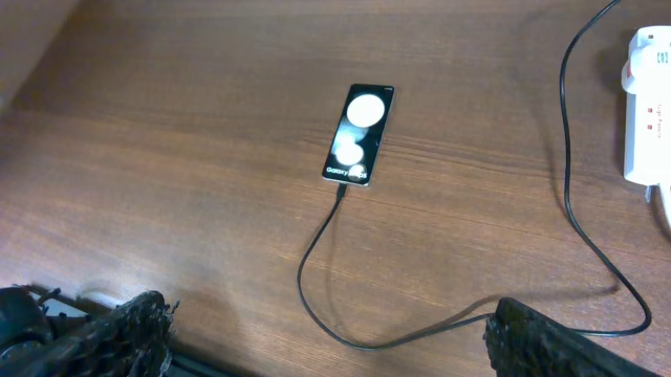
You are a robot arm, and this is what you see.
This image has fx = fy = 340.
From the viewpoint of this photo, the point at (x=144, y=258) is 522 millimeters away.
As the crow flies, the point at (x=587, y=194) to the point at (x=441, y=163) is 168 millimeters.
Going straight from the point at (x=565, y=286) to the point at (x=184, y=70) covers 713 millimeters.
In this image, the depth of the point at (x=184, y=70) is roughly 672 millimeters.
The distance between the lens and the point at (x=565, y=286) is 363 millimeters.
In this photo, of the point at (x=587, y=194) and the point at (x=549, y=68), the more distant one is the point at (x=549, y=68).
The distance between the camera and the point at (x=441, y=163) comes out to 453 millimeters.
